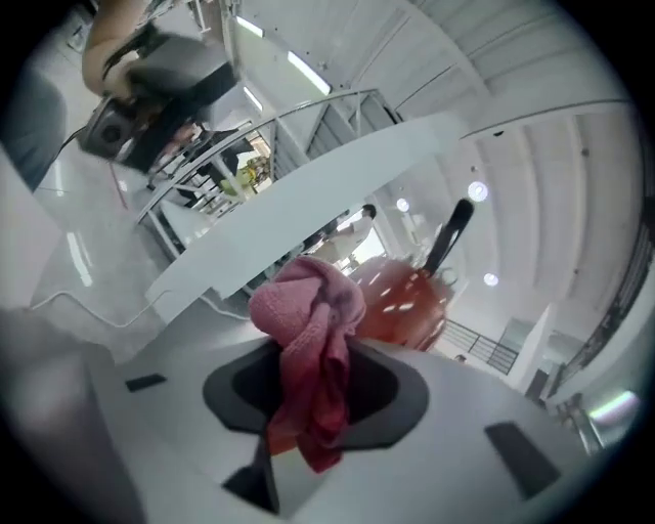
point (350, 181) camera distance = 65 cm
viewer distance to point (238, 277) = 57 cm
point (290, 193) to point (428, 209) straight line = 620 cm
